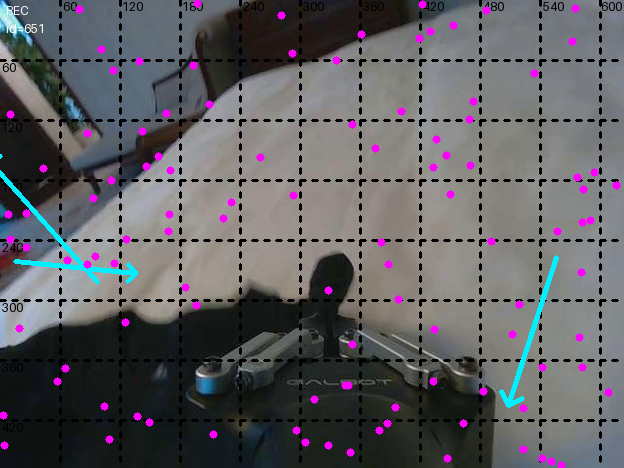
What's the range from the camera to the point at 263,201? 485mm
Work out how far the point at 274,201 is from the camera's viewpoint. 473mm
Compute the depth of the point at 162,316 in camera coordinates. 371mm
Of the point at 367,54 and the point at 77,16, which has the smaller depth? the point at 367,54
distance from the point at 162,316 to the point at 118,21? 3810mm
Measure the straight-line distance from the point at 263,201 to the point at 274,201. 19mm
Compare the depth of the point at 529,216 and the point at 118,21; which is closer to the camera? the point at 529,216
